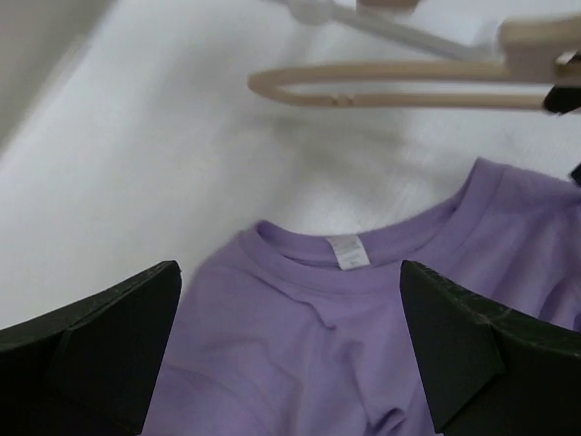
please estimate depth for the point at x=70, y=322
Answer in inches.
Around 3.5in
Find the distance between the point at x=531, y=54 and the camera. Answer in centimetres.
Around 12.2cm
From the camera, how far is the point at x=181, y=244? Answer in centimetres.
Around 37.0cm
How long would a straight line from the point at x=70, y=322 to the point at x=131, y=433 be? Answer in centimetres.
Around 4.3cm
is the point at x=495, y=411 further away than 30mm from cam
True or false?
True
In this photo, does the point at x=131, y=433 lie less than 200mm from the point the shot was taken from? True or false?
True
